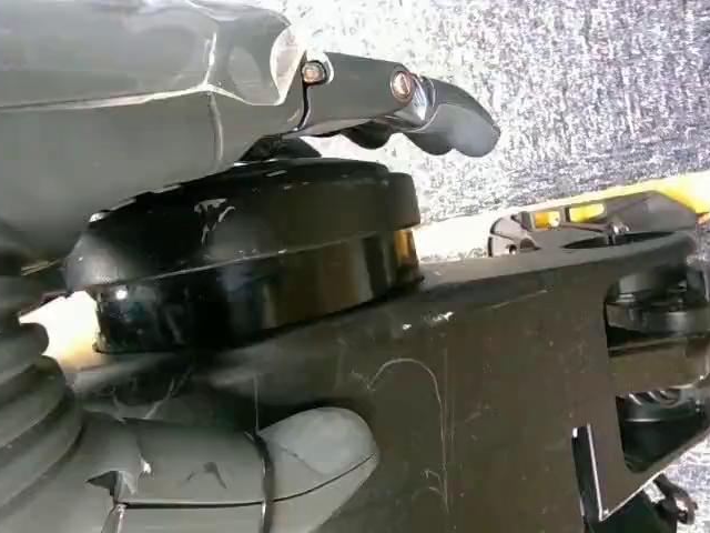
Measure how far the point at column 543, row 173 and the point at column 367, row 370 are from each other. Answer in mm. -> They're about 487 mm apart.
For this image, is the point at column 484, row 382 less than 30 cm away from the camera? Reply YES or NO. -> YES.
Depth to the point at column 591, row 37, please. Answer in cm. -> Roughly 46.9 cm.
